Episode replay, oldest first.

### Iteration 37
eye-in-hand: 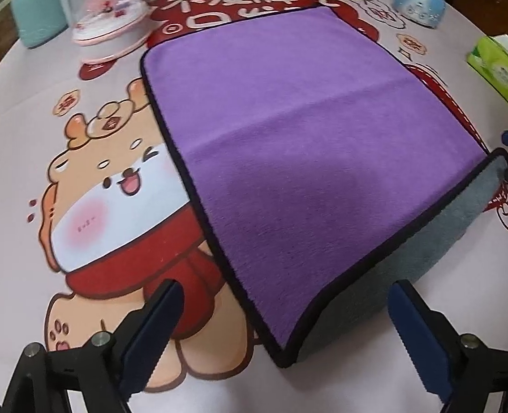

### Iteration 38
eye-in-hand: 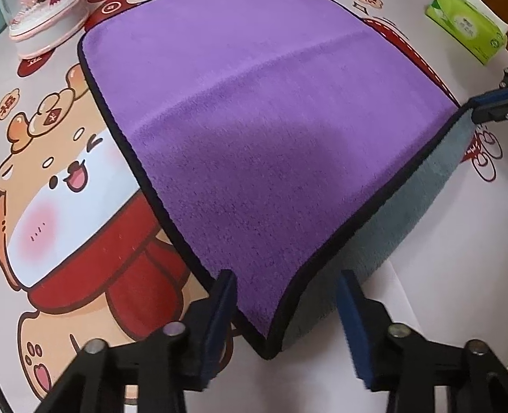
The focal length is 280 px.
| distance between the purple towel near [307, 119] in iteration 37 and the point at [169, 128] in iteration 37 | 4.5 inches. |
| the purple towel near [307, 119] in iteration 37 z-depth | 8.7 inches. |
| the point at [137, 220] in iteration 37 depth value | 7.2 inches. |
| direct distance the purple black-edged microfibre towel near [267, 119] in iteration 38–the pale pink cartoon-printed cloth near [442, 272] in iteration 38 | 6.5 inches. |
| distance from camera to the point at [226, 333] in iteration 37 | 6.0 inches. |
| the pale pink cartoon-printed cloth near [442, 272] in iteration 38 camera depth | 6.3 inches. |
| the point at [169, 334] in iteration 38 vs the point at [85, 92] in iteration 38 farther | The point at [85, 92] in iteration 38. |
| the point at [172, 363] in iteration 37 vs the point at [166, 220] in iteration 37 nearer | The point at [172, 363] in iteration 37. |
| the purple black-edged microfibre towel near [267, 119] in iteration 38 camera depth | 7.2 inches. |
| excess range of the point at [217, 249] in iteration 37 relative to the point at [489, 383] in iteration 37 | 5.3 inches. |
